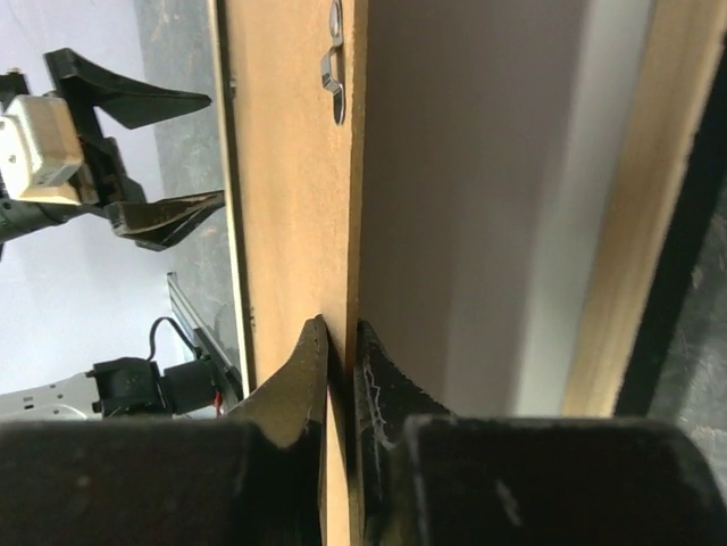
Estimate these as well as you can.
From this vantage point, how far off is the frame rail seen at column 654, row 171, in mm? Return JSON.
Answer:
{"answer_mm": 130}
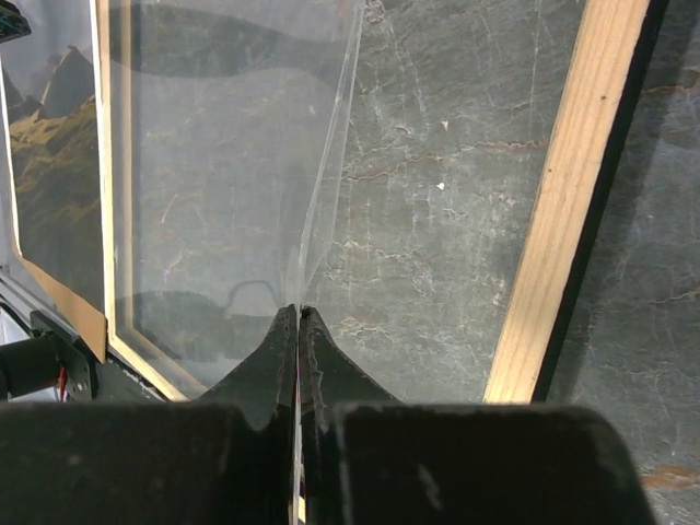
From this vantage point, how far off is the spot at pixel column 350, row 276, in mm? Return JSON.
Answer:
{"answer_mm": 234}
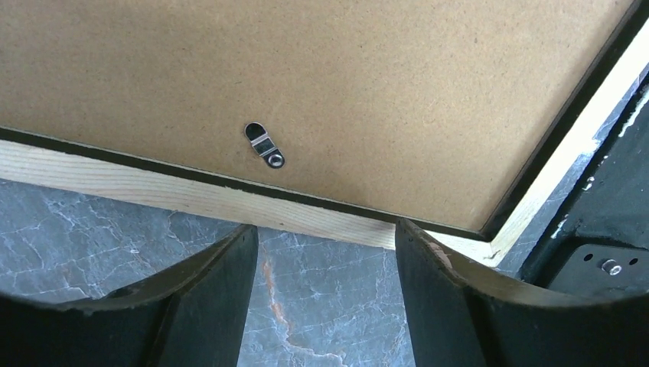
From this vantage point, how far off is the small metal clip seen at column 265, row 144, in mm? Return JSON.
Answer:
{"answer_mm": 133}
